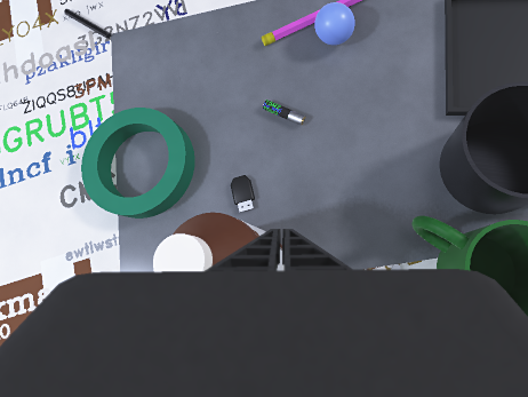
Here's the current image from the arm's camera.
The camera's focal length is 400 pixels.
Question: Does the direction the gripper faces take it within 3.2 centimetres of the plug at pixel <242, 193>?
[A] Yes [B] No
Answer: B

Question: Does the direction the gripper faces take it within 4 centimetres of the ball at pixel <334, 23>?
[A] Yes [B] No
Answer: B

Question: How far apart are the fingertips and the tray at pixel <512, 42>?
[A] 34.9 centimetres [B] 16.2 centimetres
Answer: A

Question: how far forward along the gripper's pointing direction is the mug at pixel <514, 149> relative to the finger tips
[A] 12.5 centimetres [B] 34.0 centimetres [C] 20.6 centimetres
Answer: C

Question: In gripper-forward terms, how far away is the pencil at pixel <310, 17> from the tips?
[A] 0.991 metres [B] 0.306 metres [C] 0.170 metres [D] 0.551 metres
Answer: B

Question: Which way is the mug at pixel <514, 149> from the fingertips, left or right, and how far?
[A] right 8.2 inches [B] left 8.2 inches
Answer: A

